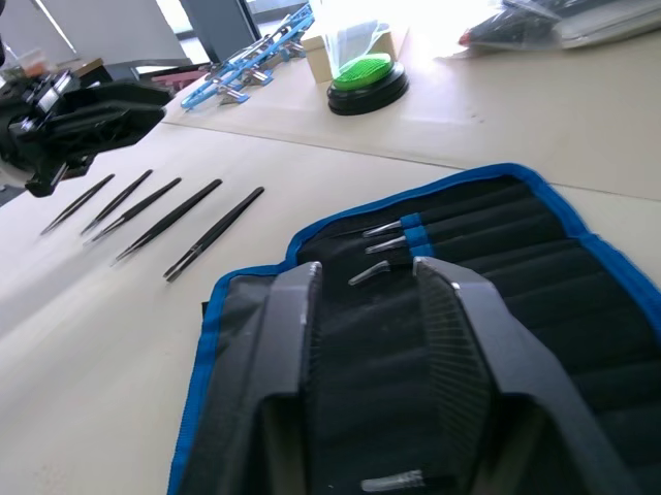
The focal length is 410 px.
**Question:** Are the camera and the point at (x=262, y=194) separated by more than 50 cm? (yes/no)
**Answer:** no

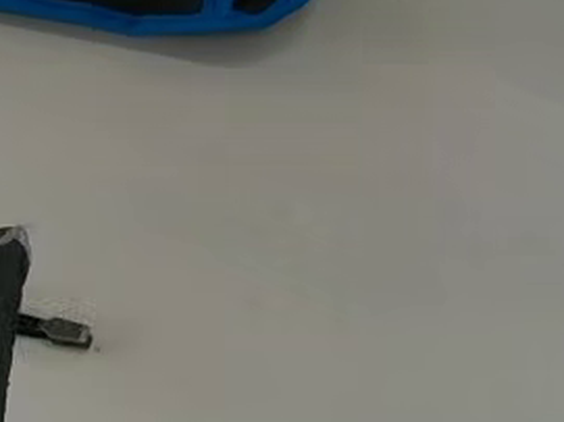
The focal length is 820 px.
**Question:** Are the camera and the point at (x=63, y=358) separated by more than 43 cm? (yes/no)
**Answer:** no

